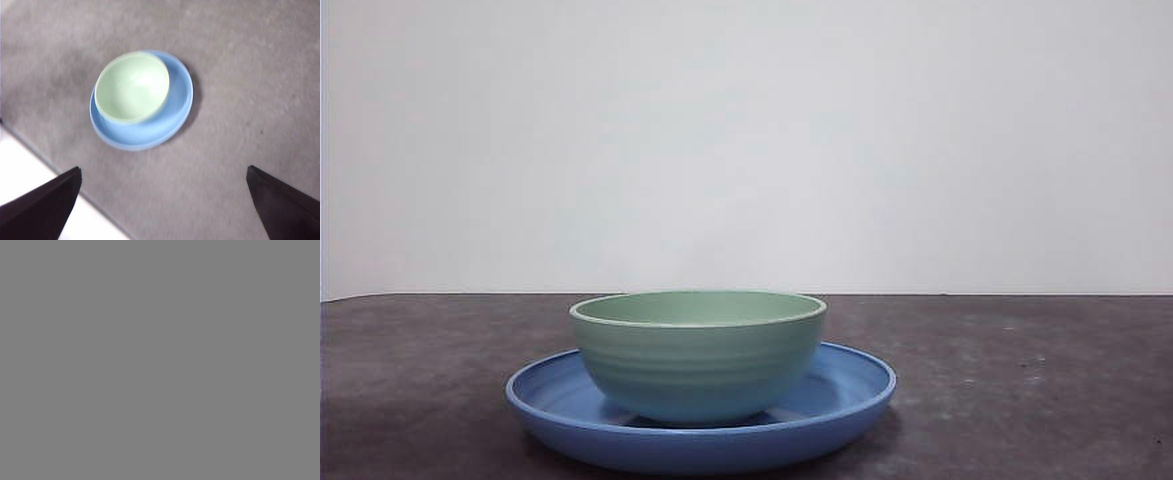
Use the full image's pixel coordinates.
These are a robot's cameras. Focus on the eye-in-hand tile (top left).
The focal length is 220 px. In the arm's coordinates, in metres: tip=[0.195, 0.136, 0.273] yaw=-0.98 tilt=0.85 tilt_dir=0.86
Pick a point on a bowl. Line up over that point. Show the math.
Bowl: pixel (132, 87)
Going straight down, the gripper lands at: (211, 206)
Gap right in the picture: about -0.128 m
Gap up in the picture: about 0.213 m
Picture right, in the arm's axes = (cos(yaw), sin(yaw)) = (cos(-0.98), sin(-0.98)) = (0.557, -0.830)
Picture up, in the arm's axes = (-sin(yaw), cos(yaw)) = (0.830, 0.557)
Move = gap right * picture right + gap up * picture up = -0.128 * (0.557, -0.830) + 0.213 * (0.830, 0.557) = (0.105, 0.225) m
Goal = tip + move = (0.195, 0.136) + (0.105, 0.225) = (0.300, 0.361) m
Length of the move = sqrt(0.105^2 + 0.225^2) = 0.248 m
Already lined up (within 0.02 m)? 0.248 >= 0.02, so no
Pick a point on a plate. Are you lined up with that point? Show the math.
Plate: pixel (175, 115)
Going straight down, the gripper lands at: (211, 206)
Gap right in the picture: about -0.049 m
Gap up in the picture: about 0.151 m
Picture right, in the arm's axes = (cos(yaw), sin(yaw)) = (cos(-0.98), sin(-0.98)) = (0.557, -0.830)
Picture up, in the arm's axes = (-sin(yaw), cos(yaw)) = (0.830, 0.557)
Move = gap right * picture right + gap up * picture up = -0.049 * (0.557, -0.830) + 0.151 * (0.830, 0.557) = (0.098, 0.125) m
Goal = tip + move = (0.195, 0.136) + (0.098, 0.125) = (0.293, 0.261) m
Length of the move = sqrt(0.098^2 + 0.125^2) = 0.159 m
Lined up (within 0.02 m)? 0.159 >= 0.02, so no
